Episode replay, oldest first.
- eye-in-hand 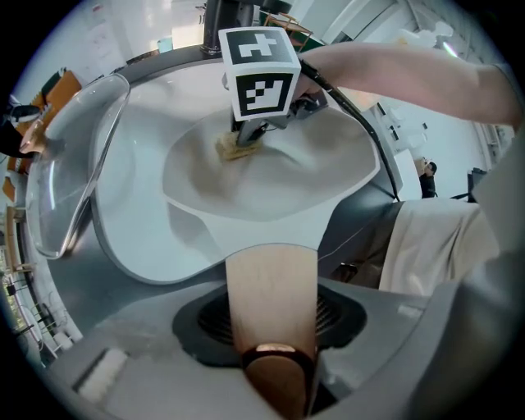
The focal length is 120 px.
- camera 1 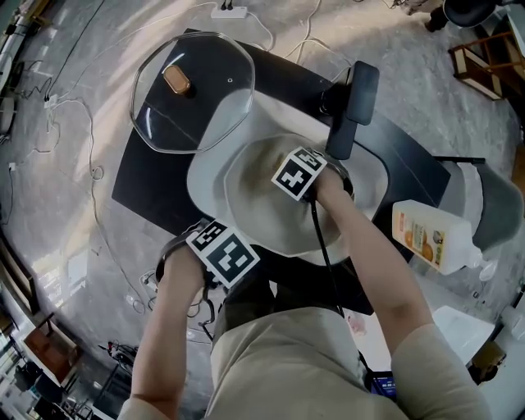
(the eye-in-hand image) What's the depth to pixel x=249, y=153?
Roughly 10.3 inches
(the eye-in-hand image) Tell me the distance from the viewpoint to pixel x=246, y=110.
Roughly 4.6 inches
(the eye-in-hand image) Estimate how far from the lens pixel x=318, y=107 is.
Roughly 5.8 inches
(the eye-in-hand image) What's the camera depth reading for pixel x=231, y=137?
Roughly 8.8 inches
